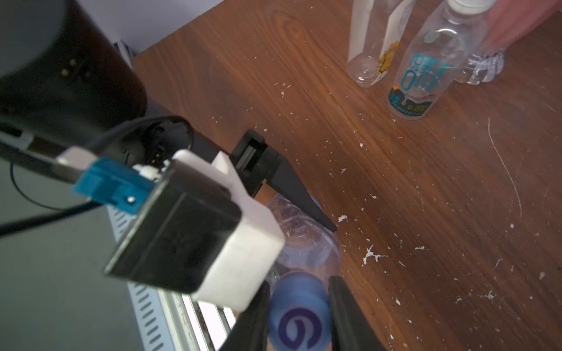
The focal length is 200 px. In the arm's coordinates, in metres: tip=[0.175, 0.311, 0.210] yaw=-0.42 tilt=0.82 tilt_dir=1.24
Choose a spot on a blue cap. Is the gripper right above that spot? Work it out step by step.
Blue cap: pixel (299, 317)
Going straight down, the gripper lands at: (292, 289)
Offset right in the image ~ 0.005 m
Offset up in the image ~ -0.006 m
Image right, in the arm's axes = (cos(yaw), sin(yaw)) = (cos(-0.42), sin(-0.42)) = (0.913, -0.408)
Image up, in the arm's axes = (-sin(yaw), cos(yaw)) = (0.408, 0.913)
Move = offset right * image right + offset up * image up = 0.005 * (0.913, -0.408) + (-0.006) * (0.408, 0.913) = (0.002, -0.008) m
Target = tip + move = (0.175, 0.311) + (0.002, -0.008) = (0.177, 0.303) m
Length of the move = sqrt(0.002**2 + (-0.008)**2) = 0.008 m
Lined up (within 0.02 m)? 0.008 < 0.02, so yes
